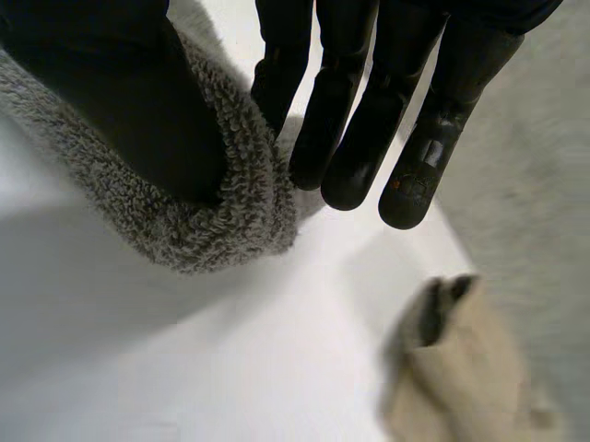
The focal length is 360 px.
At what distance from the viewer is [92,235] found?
0.543 feet

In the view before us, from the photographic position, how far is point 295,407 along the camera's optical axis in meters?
0.207

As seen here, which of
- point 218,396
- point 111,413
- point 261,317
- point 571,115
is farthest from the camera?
point 571,115

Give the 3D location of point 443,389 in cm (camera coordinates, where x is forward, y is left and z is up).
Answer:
(24.3, -10.2, -11.5)

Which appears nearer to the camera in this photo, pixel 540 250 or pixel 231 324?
pixel 231 324

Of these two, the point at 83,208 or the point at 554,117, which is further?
the point at 554,117

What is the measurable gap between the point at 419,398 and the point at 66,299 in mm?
242

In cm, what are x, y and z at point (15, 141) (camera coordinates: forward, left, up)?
(16.0, 12.3, 3.4)

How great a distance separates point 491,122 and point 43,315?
2.022 feet

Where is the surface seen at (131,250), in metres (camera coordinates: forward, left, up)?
(0.176, 0.078, -0.016)

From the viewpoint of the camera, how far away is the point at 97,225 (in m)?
0.169

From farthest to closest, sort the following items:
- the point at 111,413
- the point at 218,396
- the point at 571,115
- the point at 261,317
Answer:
the point at 571,115 > the point at 261,317 > the point at 218,396 > the point at 111,413

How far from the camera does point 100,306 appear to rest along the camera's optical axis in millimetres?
155

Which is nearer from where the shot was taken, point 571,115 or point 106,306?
point 106,306

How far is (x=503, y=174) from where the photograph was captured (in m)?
0.569

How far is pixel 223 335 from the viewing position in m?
0.194

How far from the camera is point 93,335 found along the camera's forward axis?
0.149 m

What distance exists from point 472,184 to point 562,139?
5.30 inches

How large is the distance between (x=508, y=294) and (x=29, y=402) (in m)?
0.664

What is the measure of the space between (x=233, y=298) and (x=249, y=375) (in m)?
0.042

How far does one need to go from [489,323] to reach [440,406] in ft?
0.315

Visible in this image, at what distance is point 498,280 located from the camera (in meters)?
0.609

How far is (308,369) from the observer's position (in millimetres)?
227
